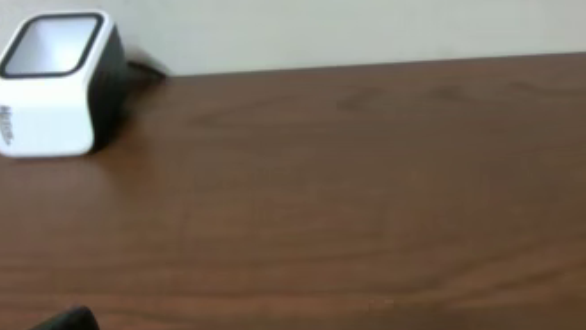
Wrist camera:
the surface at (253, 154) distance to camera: 48cm
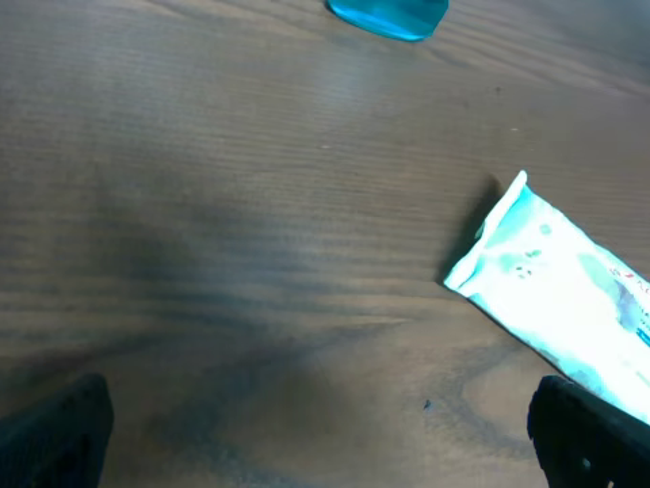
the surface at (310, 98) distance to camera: 25cm
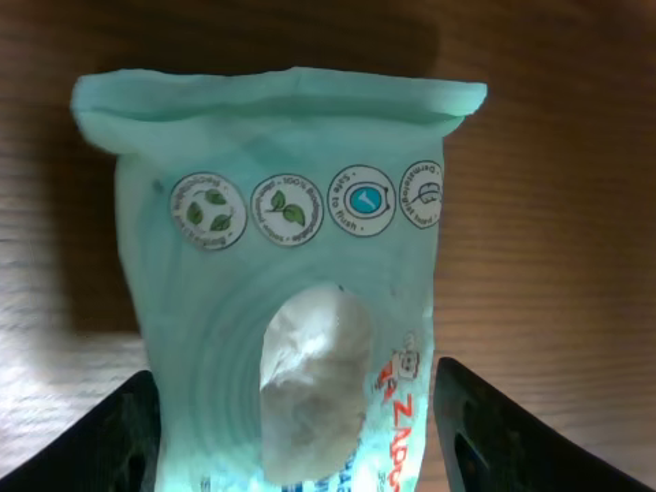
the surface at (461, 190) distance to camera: 14cm
